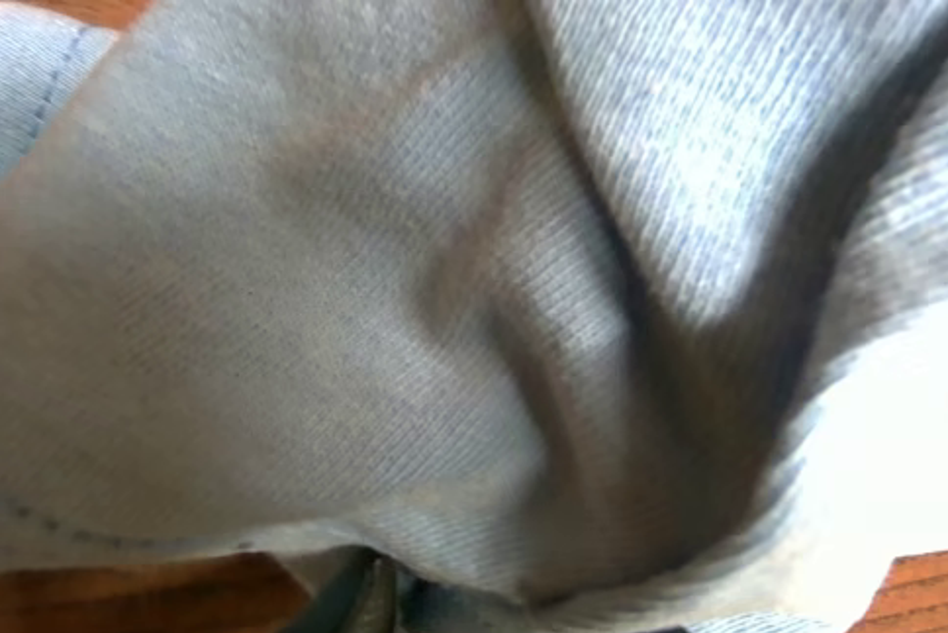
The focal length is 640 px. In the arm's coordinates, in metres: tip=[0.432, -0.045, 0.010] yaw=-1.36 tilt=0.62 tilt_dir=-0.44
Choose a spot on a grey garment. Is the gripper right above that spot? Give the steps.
Grey garment: at (500, 291)
Spot straight below the gripper: (486, 579)
Offset right in the image ~ -0.008 m (measured parallel to the ground, though from here the point appears right of the landing spot)
Offset up in the image ~ 0.041 m
Image right, in the arm's axes = (cos(yaw), sin(yaw)) = (cos(-1.36), sin(-1.36)) = (0.209, -0.978)
Image up, in the arm's axes = (-sin(yaw), cos(yaw)) = (0.978, 0.209)
Move = offset right * image right + offset up * image up = -0.008 * (0.209, -0.978) + 0.041 * (0.978, 0.209) = (0.038, 0.016) m
New position = tip + move = (0.432, -0.045) + (0.038, 0.016) = (0.470, -0.029) m
Distance to move = sqrt(0.038**2 + 0.016**2) = 0.041 m
Lined up (within 0.02 m)? 0.041 >= 0.02, so no
